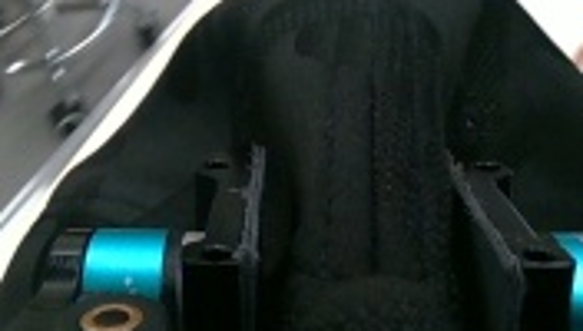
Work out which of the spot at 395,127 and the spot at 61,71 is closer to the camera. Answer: Pretty sure it's the spot at 395,127.
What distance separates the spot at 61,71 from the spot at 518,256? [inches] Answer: It comes to 47.5 in.
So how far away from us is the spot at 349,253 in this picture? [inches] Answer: Somewhere near 3.7 in.
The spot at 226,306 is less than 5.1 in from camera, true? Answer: yes
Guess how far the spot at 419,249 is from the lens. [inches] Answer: Looks like 3.7 in.
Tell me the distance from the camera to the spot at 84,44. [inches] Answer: Looks like 49.8 in.
